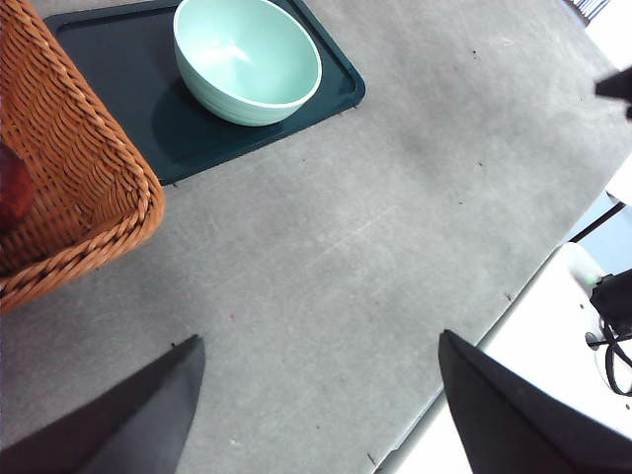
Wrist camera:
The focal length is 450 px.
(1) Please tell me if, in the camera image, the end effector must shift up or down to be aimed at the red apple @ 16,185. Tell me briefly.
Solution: It's up.
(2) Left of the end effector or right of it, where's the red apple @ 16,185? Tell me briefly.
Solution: Looks like left.
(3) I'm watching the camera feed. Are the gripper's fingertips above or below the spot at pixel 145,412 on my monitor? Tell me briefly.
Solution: In the camera image, the gripper's fingertips are above the spot at pixel 145,412.
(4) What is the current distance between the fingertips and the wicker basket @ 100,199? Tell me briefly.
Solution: About 22 centimetres from the wicker basket @ 100,199.
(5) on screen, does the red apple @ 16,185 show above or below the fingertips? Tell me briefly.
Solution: In the photo, the red apple @ 16,185 is above the fingertips.
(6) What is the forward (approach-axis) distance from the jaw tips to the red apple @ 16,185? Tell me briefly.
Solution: Something like 12 centimetres.
